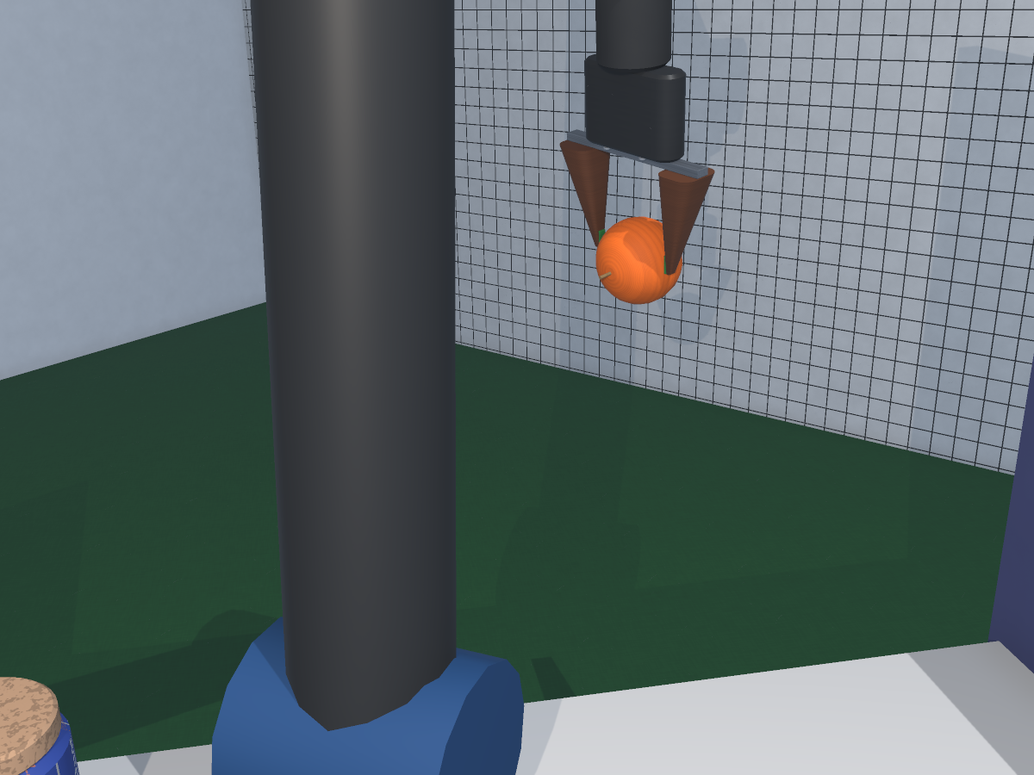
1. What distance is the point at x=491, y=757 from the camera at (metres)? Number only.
0.49
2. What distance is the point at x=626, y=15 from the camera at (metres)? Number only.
0.68
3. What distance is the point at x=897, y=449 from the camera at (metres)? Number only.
2.76
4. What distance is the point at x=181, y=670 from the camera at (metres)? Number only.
1.92
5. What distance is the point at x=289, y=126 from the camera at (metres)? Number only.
0.39
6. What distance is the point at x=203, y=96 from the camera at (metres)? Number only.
3.75
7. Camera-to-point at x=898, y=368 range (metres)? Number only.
2.71
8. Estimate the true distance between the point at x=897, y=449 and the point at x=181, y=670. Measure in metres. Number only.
1.82
